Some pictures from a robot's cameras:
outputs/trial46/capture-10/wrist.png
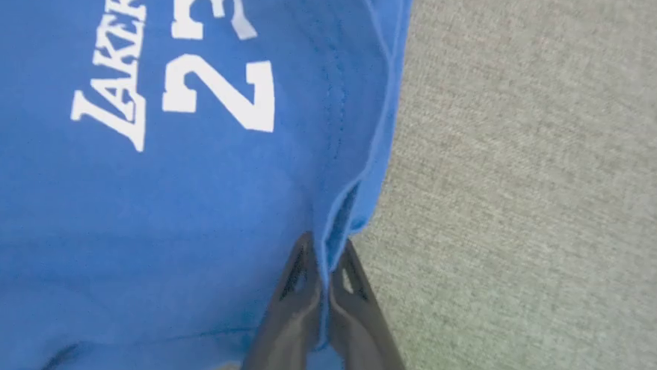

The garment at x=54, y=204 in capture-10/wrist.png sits 4 in from the camera.
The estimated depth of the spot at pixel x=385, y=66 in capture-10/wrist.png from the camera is 4 in.
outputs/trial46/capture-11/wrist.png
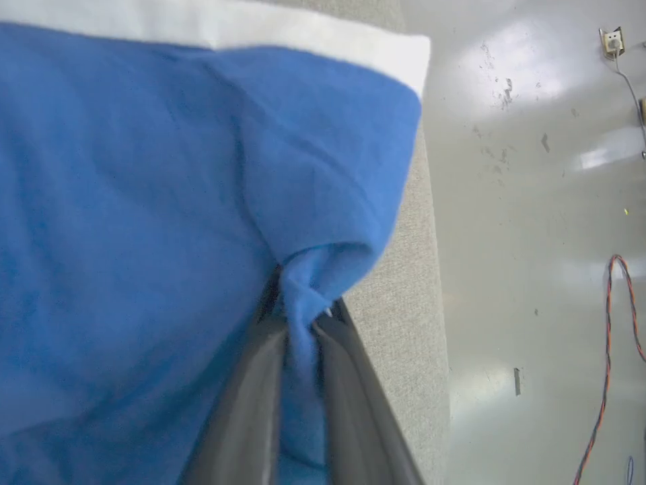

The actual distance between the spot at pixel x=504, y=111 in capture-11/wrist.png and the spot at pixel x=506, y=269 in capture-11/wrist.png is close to 15 in.
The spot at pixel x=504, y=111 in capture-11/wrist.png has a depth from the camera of 34 in.
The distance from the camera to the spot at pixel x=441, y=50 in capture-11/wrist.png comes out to 30 in.
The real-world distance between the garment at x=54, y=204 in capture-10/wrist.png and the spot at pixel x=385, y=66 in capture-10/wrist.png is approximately 4 in.
